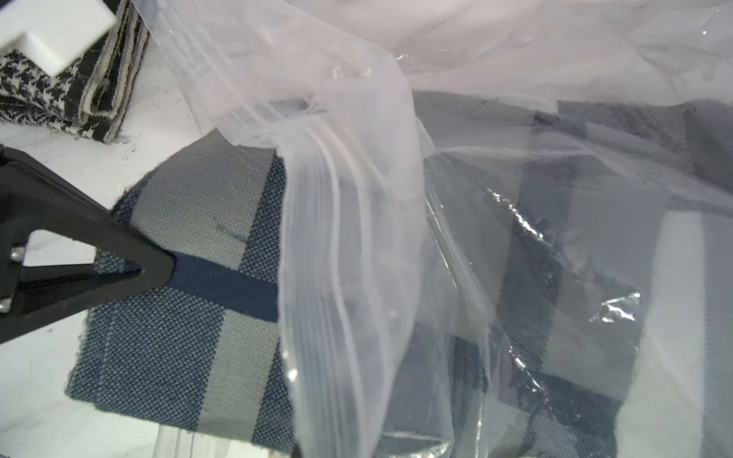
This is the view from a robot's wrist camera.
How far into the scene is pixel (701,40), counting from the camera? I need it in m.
0.340
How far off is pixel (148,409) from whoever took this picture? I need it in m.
0.155
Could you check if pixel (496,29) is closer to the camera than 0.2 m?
no
